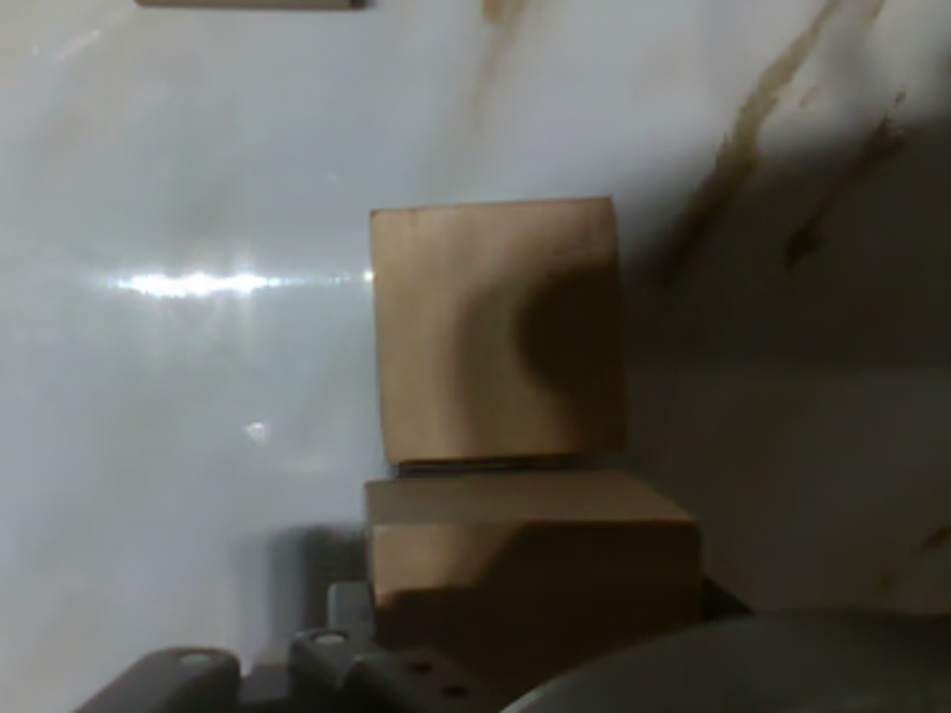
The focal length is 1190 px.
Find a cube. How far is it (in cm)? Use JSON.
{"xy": [537, 569], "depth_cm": 17.4}
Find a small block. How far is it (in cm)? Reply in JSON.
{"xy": [495, 273], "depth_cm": 23.3}
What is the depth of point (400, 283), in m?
0.23
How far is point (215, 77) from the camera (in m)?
0.28
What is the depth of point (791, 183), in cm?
28.0
